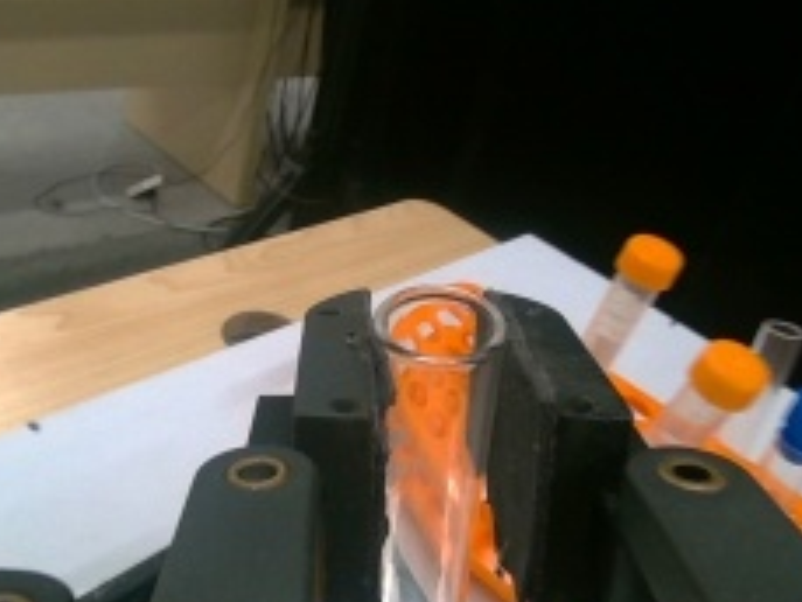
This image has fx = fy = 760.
For the orange cap at (730, 372), the width is 20 mm.
The orange cap at (730, 372) sits 227 mm from the camera.
